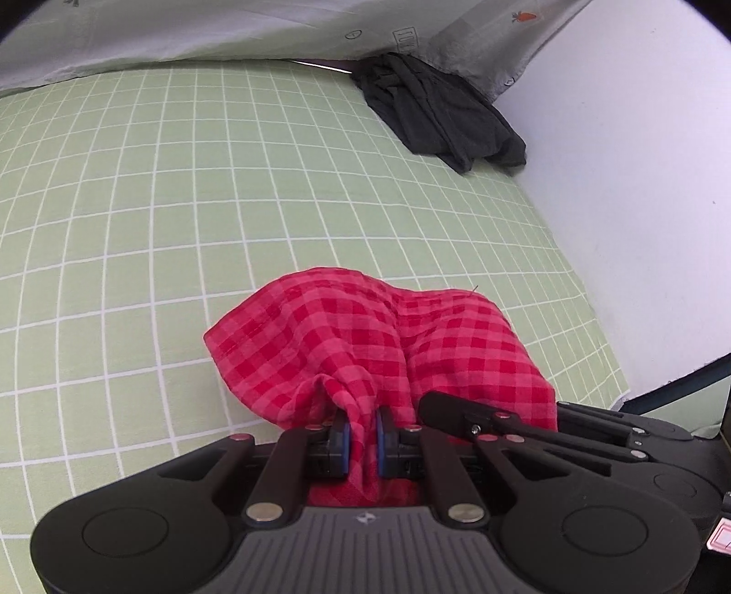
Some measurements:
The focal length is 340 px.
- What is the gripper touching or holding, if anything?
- It appears to be pinching a piece of pink and red checked cloth.
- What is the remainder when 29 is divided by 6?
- 5
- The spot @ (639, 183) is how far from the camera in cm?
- about 35.4 cm
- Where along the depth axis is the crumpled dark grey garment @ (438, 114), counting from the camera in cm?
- about 44.1 cm
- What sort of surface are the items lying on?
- They are on a pale green surface with a grid of white lines.
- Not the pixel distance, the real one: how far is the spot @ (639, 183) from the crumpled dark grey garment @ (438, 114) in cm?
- about 33.7 cm
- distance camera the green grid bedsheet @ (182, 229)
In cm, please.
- about 23.1 cm
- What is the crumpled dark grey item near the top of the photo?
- A piece of dark fabric
